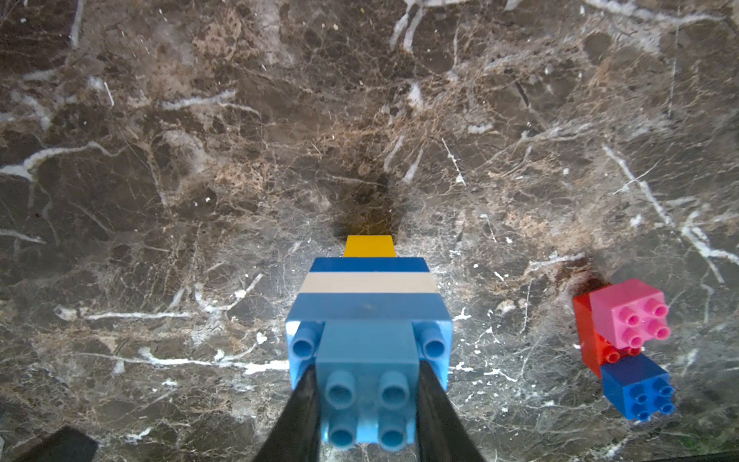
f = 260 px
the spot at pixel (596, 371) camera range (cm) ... 21.0
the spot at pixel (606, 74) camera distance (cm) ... 16.3
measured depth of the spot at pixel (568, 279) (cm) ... 20.3
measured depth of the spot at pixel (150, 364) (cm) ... 21.7
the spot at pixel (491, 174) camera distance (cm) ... 17.9
